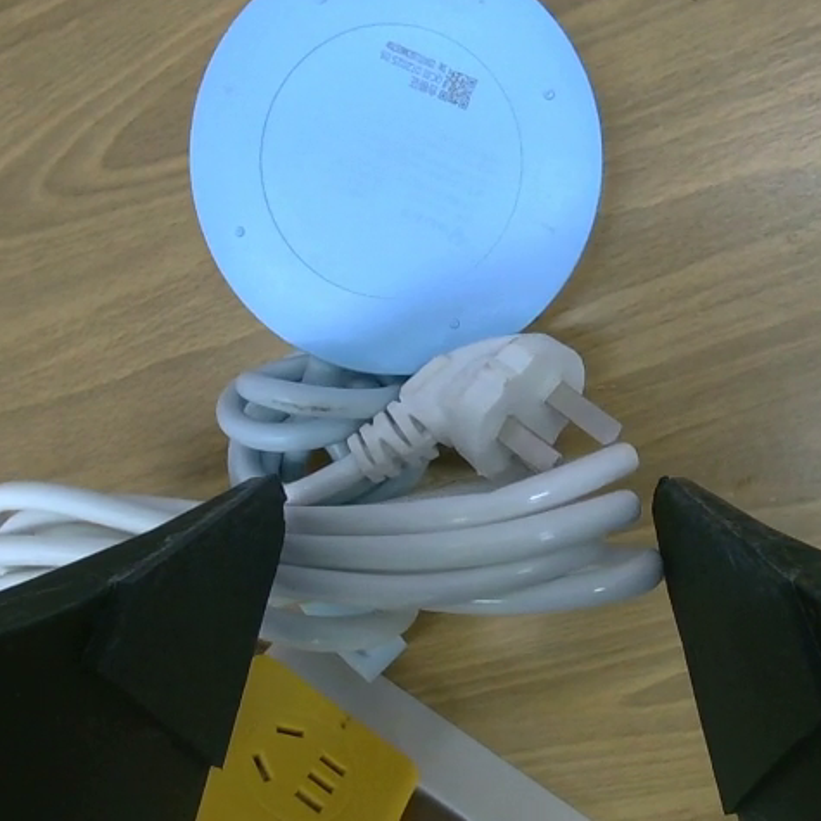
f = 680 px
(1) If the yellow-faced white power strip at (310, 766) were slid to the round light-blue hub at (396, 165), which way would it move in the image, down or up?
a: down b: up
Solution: b
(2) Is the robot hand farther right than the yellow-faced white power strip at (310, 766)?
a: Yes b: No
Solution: a
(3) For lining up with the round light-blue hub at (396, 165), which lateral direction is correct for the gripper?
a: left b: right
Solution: a
